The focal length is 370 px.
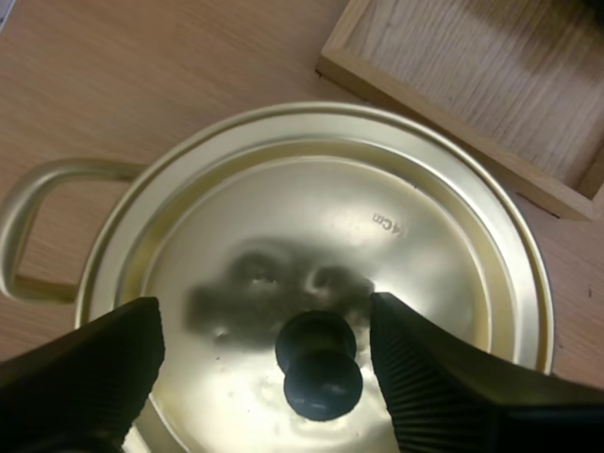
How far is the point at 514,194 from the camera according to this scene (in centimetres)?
20.6

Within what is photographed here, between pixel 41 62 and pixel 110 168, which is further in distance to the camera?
pixel 41 62

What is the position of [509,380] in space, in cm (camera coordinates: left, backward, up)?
(-3.4, -6.2, -2.6)

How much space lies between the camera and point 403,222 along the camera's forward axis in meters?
0.134

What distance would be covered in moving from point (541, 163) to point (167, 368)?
0.672ft

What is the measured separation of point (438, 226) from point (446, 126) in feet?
0.215

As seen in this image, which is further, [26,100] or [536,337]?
[26,100]

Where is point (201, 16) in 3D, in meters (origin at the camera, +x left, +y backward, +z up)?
(0.055, -0.187, 0.108)

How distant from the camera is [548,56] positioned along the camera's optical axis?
190 millimetres

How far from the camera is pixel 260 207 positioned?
0.409 ft

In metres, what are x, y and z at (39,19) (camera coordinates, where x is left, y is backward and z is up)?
(0.135, -0.183, 0.104)

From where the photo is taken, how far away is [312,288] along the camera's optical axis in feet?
0.421

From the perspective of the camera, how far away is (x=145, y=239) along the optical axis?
0.128 m

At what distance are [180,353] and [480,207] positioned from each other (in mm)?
119

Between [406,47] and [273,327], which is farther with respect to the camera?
[406,47]

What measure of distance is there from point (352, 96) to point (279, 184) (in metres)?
0.094

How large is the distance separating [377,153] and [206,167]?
0.060 meters

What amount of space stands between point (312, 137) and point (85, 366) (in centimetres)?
9.2

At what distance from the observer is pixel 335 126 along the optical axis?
0.126 m

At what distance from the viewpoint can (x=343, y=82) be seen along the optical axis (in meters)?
0.186

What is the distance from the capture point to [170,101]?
0.625 feet
